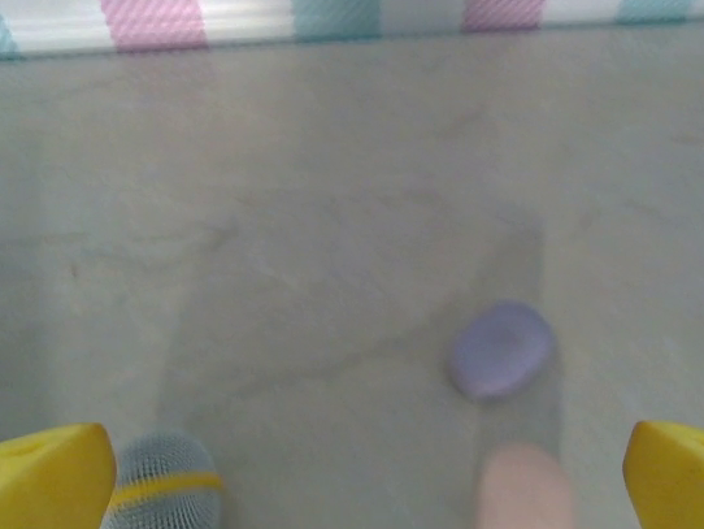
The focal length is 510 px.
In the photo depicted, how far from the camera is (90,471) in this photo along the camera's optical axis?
0.296ft

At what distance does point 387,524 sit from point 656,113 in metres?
0.409

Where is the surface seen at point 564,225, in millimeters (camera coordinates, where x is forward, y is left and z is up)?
(356, -150, 28)

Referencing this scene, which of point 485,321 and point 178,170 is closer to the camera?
point 485,321

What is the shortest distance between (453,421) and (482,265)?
0.356ft

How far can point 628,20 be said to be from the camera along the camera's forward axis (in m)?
0.550

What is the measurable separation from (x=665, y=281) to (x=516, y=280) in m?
0.099

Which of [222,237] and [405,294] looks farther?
[222,237]

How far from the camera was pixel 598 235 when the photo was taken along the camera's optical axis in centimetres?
35.0

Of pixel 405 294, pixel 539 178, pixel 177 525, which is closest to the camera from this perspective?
pixel 177 525

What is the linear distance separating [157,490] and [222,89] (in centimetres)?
35.1

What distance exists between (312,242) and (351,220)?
0.109ft

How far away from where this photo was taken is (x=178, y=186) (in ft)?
1.233

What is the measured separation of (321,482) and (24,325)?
0.655 feet

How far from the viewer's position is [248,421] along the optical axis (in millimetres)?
270

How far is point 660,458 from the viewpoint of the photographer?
3.42 inches

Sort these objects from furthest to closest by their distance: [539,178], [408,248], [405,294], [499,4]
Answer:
[499,4] > [539,178] > [408,248] > [405,294]

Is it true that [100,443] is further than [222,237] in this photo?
No

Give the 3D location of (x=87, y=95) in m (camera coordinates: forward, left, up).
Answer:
(0.445, 0.230, 0.147)

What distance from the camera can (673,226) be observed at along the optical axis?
1.166 feet

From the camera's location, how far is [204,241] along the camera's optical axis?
0.344 m

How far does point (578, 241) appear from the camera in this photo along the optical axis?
0.346 metres

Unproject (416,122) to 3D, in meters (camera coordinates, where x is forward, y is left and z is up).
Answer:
(0.425, -0.054, 0.119)
